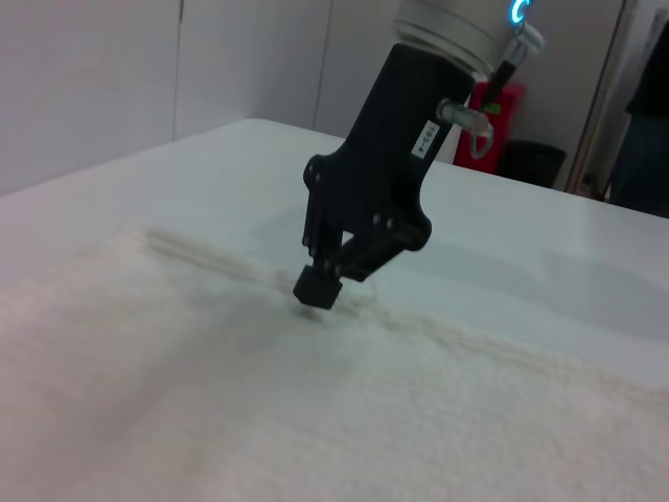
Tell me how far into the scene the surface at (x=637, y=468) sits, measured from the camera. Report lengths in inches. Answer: 11.5
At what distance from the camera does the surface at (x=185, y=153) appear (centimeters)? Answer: 63.8
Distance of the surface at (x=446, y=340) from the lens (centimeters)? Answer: 36.9
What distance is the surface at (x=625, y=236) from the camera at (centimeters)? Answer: 59.9
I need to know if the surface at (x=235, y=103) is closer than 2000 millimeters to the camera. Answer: Yep.
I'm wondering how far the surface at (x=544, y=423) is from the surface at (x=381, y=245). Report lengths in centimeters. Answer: 11.8
